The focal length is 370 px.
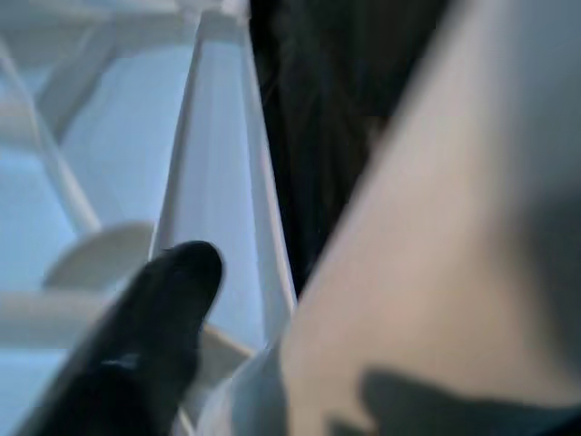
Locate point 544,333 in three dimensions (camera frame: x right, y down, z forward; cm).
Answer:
(5.3, 2.5, 7.6)

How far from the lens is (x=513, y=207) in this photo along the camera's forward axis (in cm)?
8.2

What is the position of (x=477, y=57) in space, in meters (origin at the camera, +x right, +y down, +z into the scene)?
(0.050, -0.042, 0.098)

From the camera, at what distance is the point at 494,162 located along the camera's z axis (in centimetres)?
8.6

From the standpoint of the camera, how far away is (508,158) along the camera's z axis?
0.085 metres

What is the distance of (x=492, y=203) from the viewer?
83 mm

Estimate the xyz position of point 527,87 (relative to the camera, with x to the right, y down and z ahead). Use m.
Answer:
(0.056, -0.030, 0.087)

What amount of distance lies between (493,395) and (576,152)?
0.177 feet

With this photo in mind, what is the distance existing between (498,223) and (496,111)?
0.028 meters

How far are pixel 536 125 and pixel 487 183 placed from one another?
0.017 m

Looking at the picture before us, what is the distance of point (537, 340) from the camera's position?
7.5cm

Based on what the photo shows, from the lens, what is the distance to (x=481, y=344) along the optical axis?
74 millimetres

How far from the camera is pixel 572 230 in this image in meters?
0.079

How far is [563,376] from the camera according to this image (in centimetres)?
7.3

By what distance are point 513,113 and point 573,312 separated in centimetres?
4.6

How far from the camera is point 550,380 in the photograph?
0.072 m

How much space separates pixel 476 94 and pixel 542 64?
15mm
